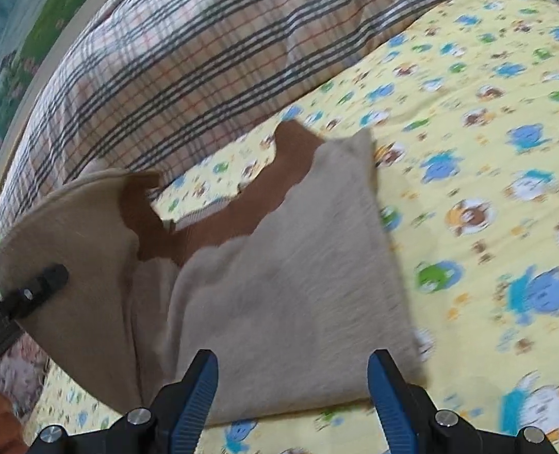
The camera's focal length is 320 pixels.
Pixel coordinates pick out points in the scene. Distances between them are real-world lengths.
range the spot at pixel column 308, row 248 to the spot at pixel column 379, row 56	35.6 cm
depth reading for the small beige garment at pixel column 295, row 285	21.1 cm
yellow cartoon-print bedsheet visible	yes
